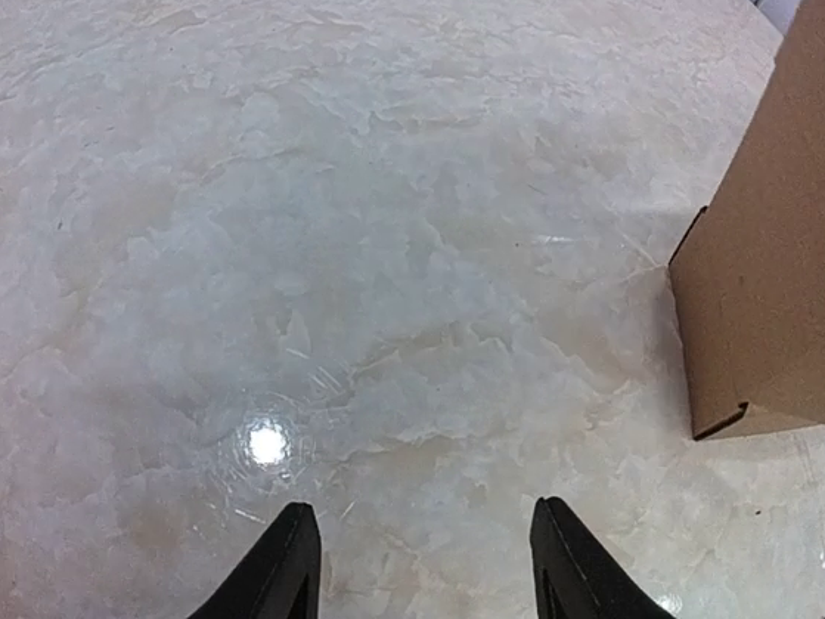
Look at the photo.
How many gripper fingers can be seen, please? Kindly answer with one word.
Two
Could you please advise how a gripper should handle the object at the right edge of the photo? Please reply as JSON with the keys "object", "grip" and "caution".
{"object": "brown cardboard box, partly out of view", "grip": "move the camera to see the whole box first, then hold it gently by opposite sides or an edge if it fits between the fingers", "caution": "avoid squeezing hard, as cardboard can crush or dent"}
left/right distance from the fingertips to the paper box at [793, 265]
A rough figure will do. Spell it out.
fifteen centimetres right
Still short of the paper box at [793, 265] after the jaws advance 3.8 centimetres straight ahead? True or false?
true
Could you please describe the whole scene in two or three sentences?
The photo looks down on a glossy, pale, marble-patterned surface with bright reflections of light. A plain brown cardboard object, which looks like a box, is partly in view at the right edge. The two dark fingers of a gripper reach in from the bottom.
